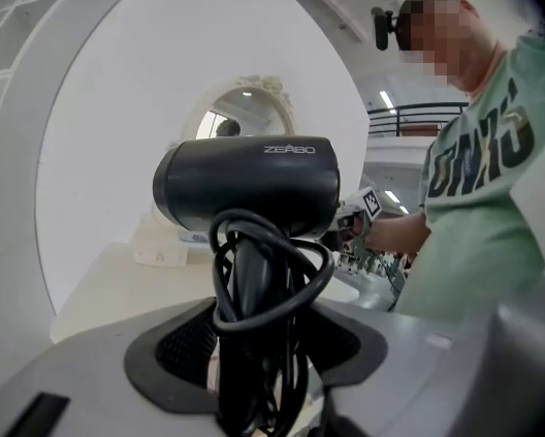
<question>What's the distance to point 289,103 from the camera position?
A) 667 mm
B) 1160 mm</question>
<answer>A) 667 mm</answer>
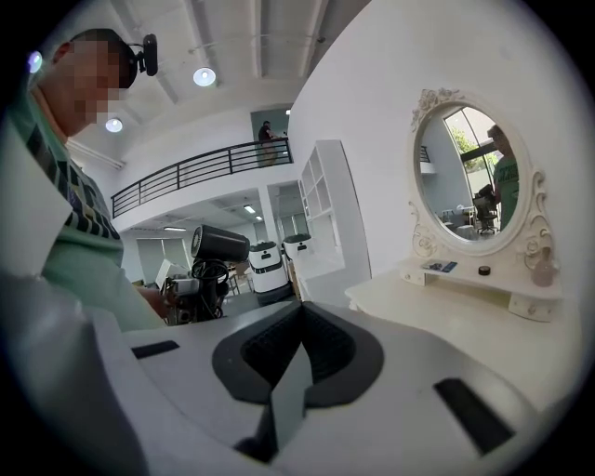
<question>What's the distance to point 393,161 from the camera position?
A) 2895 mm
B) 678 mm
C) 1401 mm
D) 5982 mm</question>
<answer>B) 678 mm</answer>
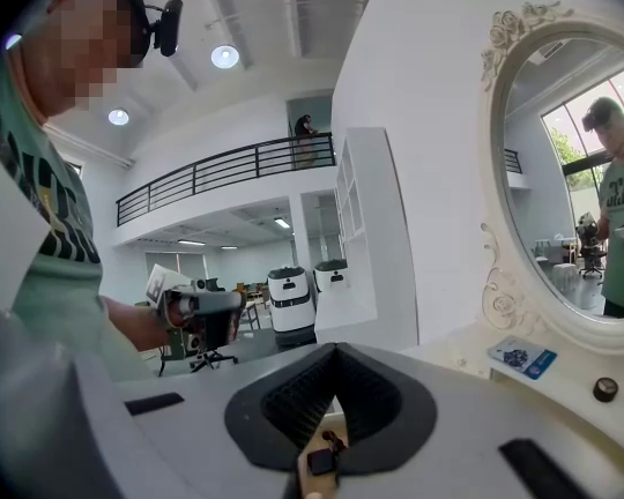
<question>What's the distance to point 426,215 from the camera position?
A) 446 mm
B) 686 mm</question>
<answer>B) 686 mm</answer>
